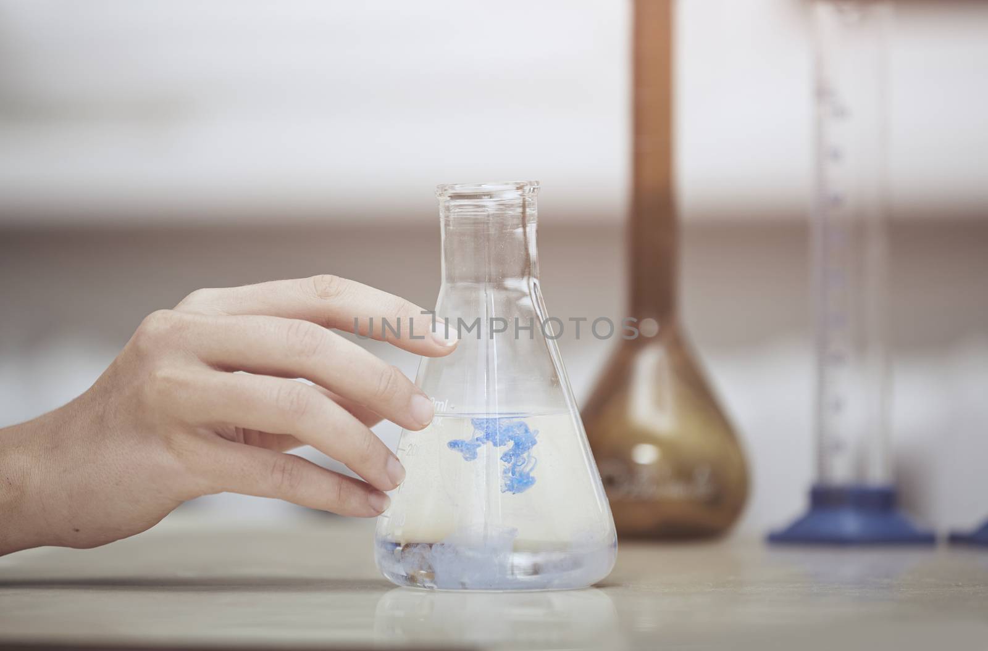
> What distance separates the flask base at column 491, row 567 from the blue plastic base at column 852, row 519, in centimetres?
Just about 28.8 centimetres.
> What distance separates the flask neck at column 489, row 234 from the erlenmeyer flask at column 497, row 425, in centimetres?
Just about 6.9 centimetres.
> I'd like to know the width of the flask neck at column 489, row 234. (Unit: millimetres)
Close to 35 millimetres.
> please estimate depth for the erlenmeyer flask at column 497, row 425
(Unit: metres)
0.534 metres, roughly.
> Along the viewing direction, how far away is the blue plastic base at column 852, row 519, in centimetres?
75.3 centimetres or so.
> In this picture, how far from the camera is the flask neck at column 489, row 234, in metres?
Its depth is about 0.554 metres.
